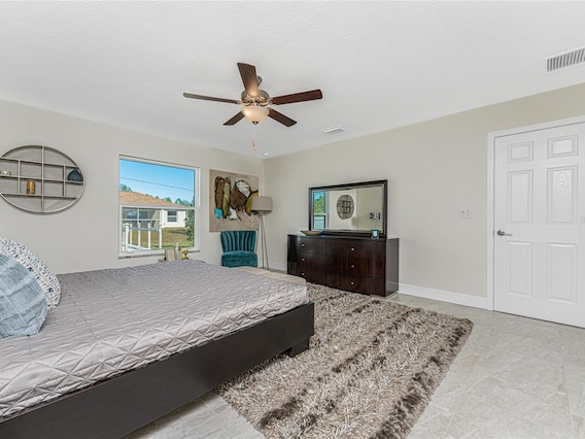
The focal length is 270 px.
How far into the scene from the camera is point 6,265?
1.30 m

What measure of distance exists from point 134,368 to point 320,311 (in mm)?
2213

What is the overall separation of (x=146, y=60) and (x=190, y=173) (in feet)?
8.95

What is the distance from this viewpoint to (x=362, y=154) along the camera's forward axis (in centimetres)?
456

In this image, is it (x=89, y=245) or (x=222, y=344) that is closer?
(x=222, y=344)

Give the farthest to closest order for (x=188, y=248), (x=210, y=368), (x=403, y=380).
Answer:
1. (x=188, y=248)
2. (x=403, y=380)
3. (x=210, y=368)

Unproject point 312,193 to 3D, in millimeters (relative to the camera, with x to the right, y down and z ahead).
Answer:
(379, -506, 5177)

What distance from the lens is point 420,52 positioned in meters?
2.29

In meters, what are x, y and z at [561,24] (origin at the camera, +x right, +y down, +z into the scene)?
(1.94, -1.41, 1.98)

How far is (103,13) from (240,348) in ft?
8.03

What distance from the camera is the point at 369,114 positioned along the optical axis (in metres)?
3.64

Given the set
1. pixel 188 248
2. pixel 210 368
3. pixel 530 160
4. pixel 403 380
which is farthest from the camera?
pixel 188 248

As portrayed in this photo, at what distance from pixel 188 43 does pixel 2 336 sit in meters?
2.22

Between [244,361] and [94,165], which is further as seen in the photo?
[94,165]

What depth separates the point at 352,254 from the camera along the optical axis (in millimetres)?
4153

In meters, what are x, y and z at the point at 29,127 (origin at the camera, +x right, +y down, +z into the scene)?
(-3.25, -1.14, 3.25)

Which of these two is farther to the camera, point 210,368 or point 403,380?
point 403,380

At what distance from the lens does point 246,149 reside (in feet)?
17.7

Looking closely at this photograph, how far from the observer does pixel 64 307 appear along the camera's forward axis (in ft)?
5.33

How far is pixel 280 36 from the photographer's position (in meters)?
2.07

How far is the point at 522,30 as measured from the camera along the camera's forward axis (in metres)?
2.04

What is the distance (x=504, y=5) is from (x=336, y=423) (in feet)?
9.15

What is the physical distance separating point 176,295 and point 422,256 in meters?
3.37
